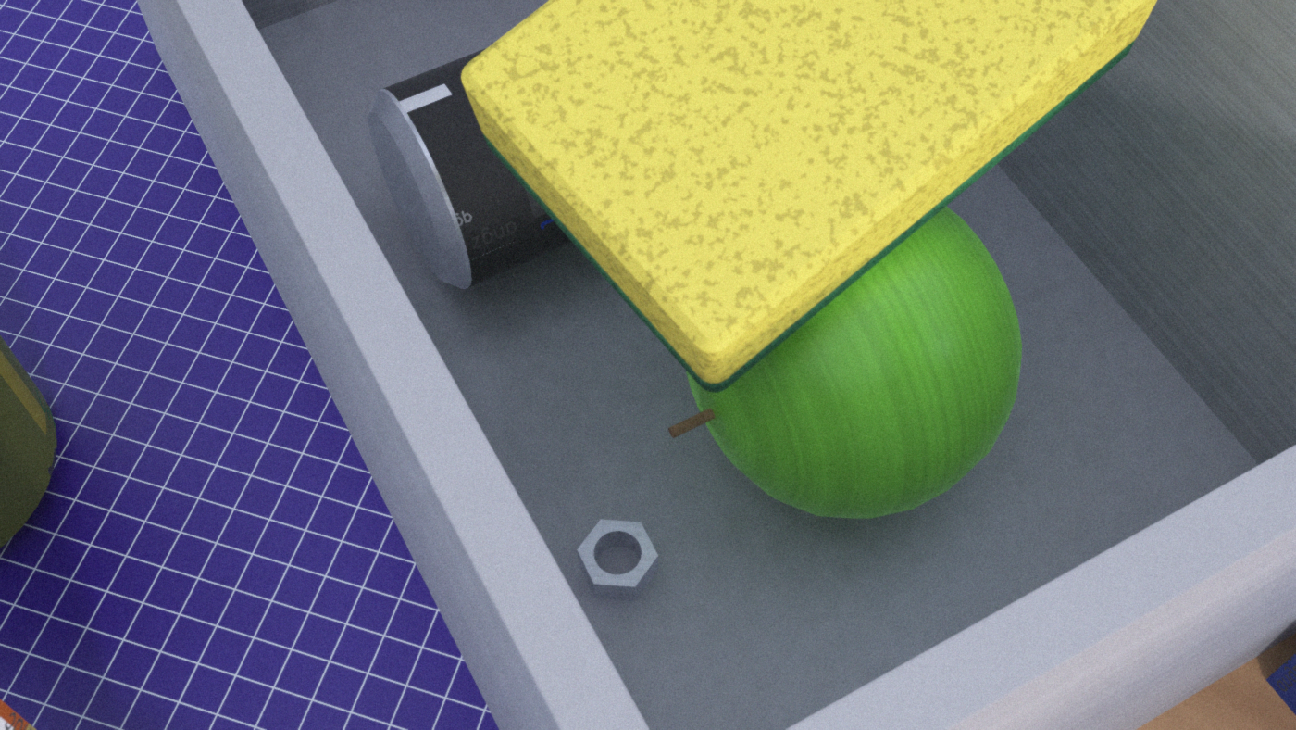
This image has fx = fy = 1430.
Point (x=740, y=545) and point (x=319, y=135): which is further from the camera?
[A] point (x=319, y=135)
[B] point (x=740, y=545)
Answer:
A
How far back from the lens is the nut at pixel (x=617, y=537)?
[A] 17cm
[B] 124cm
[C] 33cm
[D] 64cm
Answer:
C
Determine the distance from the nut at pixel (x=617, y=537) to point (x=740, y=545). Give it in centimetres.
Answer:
3cm
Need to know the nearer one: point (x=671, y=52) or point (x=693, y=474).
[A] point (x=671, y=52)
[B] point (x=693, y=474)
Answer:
A
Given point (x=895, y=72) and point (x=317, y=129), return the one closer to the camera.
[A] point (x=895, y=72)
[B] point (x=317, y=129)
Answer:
A
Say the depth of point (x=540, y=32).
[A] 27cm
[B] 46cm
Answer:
A
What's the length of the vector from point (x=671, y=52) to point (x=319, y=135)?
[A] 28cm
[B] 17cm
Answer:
B
